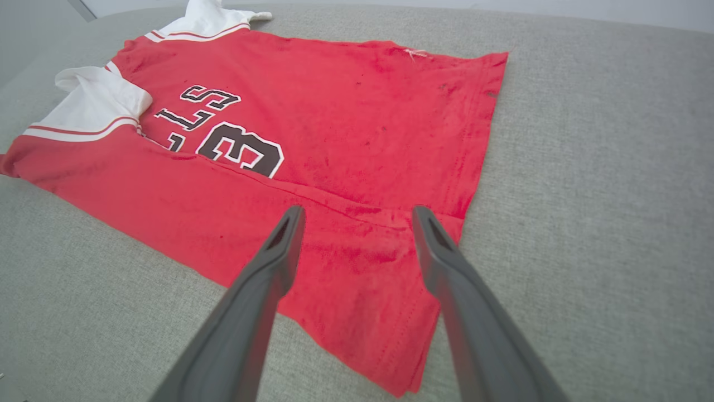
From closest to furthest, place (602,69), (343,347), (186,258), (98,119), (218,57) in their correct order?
(343,347), (186,258), (602,69), (98,119), (218,57)

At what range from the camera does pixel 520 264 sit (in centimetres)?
15.3

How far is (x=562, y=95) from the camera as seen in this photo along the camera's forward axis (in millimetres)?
207

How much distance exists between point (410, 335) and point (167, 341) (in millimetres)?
154

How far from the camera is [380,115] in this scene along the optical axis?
0.219 meters

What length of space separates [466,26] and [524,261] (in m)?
0.250

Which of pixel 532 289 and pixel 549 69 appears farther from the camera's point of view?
pixel 549 69

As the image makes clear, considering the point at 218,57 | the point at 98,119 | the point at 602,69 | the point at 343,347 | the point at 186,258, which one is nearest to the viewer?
the point at 343,347

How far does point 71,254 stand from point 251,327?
0.844 ft

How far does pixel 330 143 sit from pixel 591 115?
7.68 inches

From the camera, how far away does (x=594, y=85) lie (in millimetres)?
209

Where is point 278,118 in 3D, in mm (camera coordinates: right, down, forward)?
(-66, -67, 234)

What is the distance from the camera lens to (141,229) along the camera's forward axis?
0.202m

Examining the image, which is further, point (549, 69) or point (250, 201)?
point (549, 69)

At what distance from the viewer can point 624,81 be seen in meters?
0.208

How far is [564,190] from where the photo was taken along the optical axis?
0.555 feet

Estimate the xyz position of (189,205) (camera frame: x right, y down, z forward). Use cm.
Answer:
(-12.2, 0.6, 20.0)

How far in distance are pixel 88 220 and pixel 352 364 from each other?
25.2cm

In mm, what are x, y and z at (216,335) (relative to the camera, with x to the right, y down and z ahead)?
(-32, 32, 61)

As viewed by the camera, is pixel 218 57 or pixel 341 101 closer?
pixel 341 101

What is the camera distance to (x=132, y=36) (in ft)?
1.322

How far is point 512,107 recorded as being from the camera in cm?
20.7

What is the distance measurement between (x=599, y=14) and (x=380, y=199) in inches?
17.08
